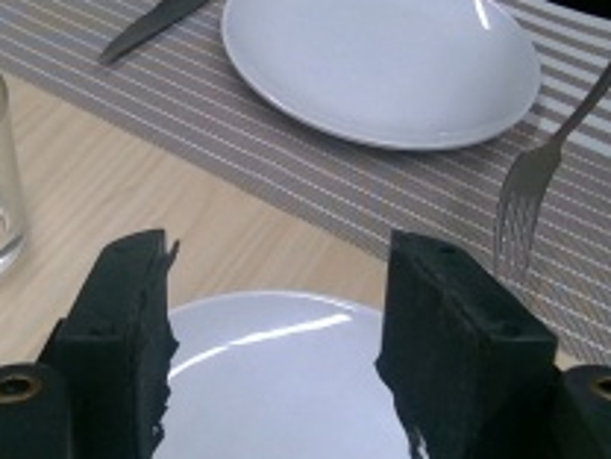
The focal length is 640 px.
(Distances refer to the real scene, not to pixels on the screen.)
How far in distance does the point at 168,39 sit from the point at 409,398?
1.197ft

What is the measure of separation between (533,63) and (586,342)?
0.192 metres

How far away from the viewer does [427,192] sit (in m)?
0.365

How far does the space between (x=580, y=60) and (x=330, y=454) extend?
1.139 feet

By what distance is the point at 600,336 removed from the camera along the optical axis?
32.3cm

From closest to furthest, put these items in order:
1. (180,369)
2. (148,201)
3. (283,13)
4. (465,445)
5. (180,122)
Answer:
(465,445) < (180,369) < (148,201) < (180,122) < (283,13)

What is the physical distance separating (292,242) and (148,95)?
133 mm

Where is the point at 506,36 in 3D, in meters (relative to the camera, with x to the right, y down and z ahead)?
(0.131, -0.127, 0.445)

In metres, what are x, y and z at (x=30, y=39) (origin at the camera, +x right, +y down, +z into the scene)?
(-0.176, -0.122, 0.391)

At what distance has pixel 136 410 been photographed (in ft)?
0.255

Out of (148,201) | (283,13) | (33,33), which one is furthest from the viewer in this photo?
(283,13)

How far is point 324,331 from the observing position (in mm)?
277

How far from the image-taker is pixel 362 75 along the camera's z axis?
16.24 inches

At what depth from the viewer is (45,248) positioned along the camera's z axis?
0.296 meters

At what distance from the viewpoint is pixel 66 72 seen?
377 mm

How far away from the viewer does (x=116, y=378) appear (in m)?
0.075

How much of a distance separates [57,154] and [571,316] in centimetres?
27.7

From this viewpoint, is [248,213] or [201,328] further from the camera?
[248,213]

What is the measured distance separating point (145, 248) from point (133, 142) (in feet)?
0.852

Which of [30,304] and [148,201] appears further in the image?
[148,201]

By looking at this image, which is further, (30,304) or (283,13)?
(283,13)

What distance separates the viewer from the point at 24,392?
0.224ft

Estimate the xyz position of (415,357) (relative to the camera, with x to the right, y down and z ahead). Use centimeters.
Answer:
(1.6, 1.9, 9.5)
